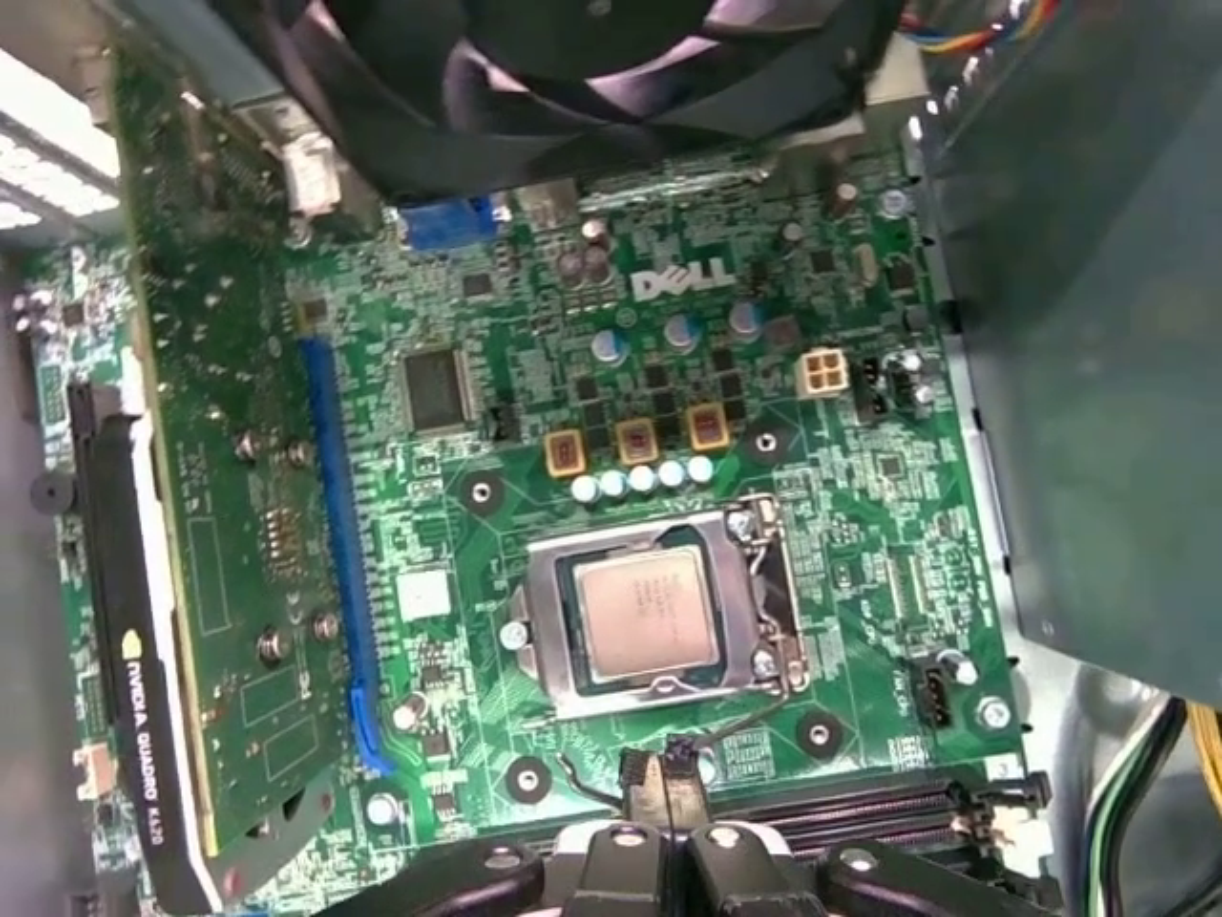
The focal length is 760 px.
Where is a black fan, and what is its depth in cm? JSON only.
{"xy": [575, 77], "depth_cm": 11.9}
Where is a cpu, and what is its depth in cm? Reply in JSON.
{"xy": [650, 623], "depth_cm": 18.9}
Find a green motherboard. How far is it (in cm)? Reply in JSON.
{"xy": [842, 497], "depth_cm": 19.4}
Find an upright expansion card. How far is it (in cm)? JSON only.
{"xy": [210, 478], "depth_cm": 14.2}
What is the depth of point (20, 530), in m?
0.198
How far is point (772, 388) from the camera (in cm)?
19.6
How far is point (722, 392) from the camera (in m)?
0.197
